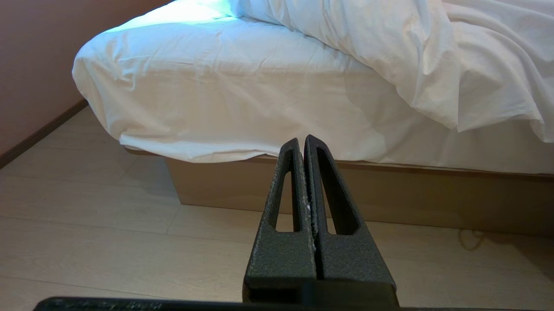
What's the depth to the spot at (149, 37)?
approximately 69.5 centimeters

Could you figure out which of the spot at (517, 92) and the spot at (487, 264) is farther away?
the spot at (487, 264)

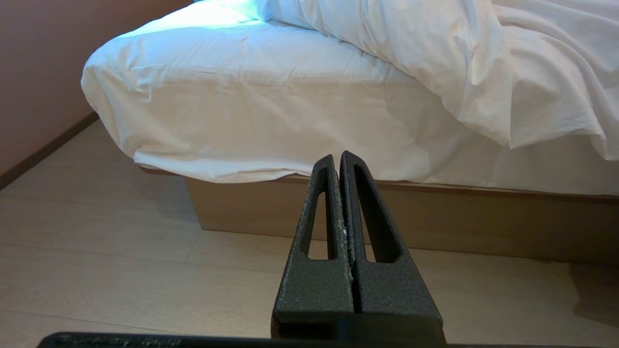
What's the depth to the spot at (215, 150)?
approximately 73.9 centimeters

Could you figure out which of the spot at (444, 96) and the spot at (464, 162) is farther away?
the spot at (464, 162)

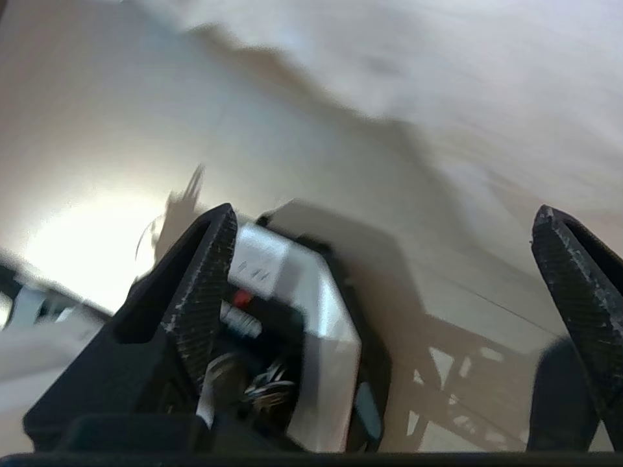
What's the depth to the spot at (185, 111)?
approximately 120.1 centimeters

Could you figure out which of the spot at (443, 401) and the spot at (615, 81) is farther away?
the spot at (443, 401)

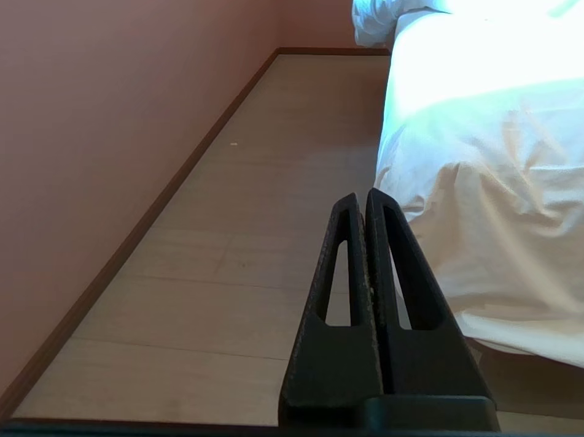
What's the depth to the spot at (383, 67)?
approximately 224.9 centimeters

